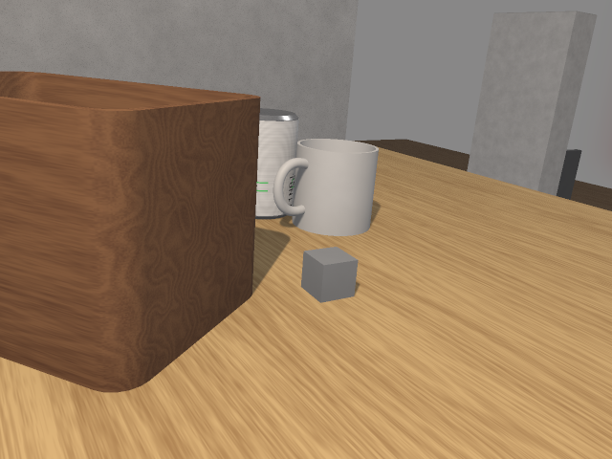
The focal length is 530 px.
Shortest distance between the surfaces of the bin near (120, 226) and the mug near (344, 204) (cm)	11.7 centimeters
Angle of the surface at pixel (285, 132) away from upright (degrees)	0°
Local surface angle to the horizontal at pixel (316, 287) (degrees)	90°
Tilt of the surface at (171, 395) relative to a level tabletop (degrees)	0°
